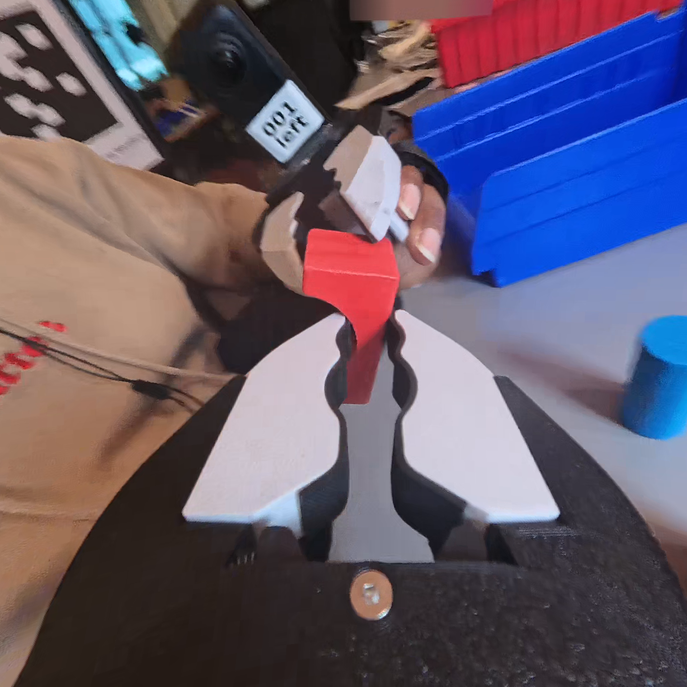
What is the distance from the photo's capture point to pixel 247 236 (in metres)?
0.40

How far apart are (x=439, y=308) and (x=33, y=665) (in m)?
0.29

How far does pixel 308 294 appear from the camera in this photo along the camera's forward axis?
11.8 centimetres

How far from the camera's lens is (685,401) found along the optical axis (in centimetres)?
15.2

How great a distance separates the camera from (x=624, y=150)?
0.697ft

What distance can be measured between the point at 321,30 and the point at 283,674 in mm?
1516

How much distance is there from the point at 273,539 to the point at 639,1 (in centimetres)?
89.2

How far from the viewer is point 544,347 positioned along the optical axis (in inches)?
9.45

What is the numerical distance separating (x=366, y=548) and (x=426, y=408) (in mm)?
148

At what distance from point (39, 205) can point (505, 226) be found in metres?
0.34

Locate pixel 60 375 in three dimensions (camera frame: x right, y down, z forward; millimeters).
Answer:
(-169, 19, 234)

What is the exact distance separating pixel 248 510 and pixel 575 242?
0.973 ft

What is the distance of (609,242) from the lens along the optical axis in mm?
268

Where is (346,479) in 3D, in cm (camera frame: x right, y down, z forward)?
(0.1, 2.8, 7.6)

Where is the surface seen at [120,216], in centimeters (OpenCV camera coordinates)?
(-20.3, -11.7, 35.1)

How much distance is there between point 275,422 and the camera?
0.08 m

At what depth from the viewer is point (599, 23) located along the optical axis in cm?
56.4

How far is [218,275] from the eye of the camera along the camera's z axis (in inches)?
16.63
